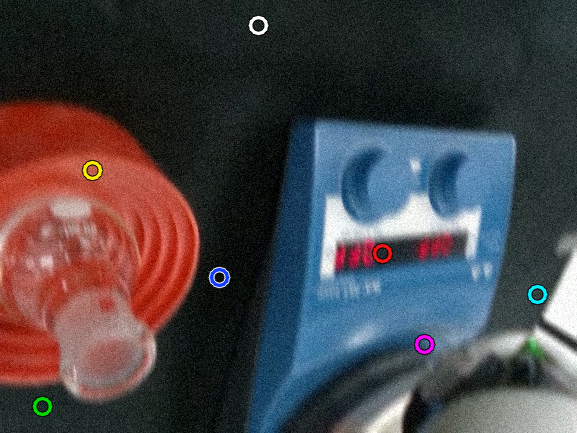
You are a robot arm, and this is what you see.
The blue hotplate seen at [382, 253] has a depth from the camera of 29cm.
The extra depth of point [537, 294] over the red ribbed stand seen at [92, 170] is 36cm.
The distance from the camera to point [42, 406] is 27cm.
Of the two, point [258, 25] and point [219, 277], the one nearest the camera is point [258, 25].
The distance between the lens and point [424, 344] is 33cm.
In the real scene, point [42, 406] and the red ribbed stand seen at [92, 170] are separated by 16cm, point to point.
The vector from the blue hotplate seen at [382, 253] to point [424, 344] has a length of 8cm.
